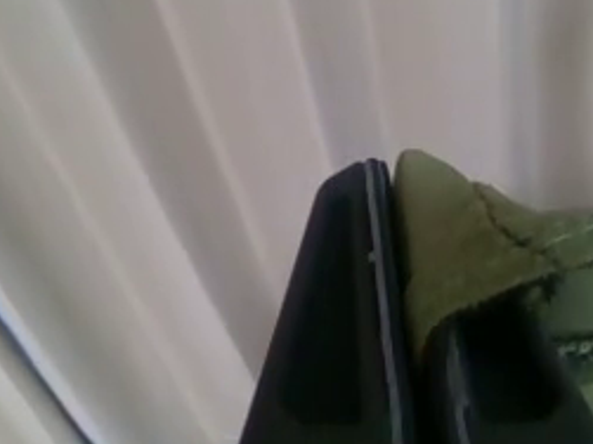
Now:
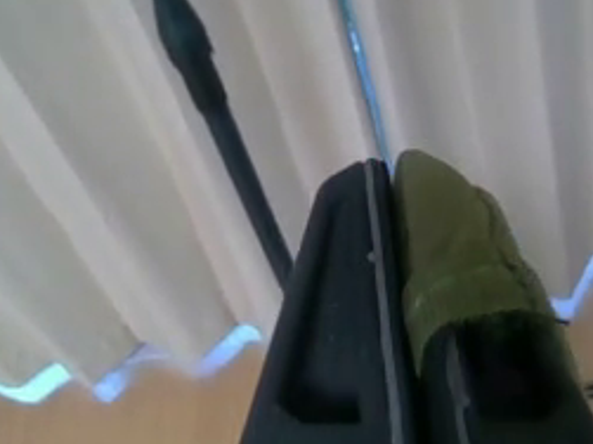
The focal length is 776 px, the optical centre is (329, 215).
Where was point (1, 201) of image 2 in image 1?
out of view
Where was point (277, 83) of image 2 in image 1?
out of view
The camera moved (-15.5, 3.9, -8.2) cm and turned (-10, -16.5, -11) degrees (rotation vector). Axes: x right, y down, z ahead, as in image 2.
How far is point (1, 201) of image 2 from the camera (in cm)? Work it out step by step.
Match in image 1: out of view, so can't triangulate
Depth ~ 106.5 cm
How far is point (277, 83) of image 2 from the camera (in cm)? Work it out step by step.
Match in image 1: out of view, so can't triangulate
Depth ~ 94.6 cm
